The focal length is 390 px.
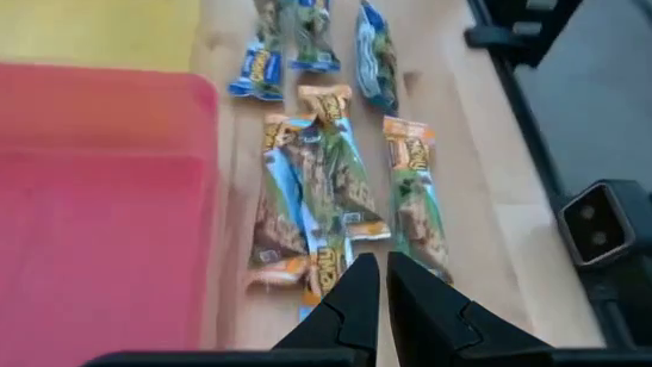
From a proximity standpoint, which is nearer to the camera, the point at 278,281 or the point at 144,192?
the point at 278,281

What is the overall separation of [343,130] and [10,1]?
0.326 m

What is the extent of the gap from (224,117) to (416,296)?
0.849 ft

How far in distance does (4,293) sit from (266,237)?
0.479 feet

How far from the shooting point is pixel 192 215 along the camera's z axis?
0.833 ft

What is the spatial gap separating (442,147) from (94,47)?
0.985ft

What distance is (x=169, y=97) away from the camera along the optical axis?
0.802 ft

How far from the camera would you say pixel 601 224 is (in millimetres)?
229

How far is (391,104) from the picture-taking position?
310 millimetres

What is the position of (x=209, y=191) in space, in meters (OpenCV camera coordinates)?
(-0.079, 0.005, 0.265)

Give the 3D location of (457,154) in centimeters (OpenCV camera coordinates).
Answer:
(10.4, -2.3, 30.3)

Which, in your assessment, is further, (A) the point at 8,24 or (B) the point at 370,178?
(A) the point at 8,24

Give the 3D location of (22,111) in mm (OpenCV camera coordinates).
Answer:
(-186, -44, 244)

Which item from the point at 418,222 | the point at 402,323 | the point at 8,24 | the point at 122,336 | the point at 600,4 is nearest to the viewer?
the point at 402,323

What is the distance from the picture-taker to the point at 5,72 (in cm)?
22.5

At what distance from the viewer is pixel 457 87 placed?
347 millimetres

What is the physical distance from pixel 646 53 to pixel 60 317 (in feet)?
8.152

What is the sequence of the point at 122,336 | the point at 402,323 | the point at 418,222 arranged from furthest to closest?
the point at 418,222, the point at 122,336, the point at 402,323

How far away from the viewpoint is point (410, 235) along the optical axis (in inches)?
9.43

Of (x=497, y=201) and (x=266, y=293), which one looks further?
(x=497, y=201)

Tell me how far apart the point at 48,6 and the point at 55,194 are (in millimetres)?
209

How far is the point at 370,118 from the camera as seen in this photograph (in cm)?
31.5

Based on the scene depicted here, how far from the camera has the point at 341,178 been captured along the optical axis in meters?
0.255
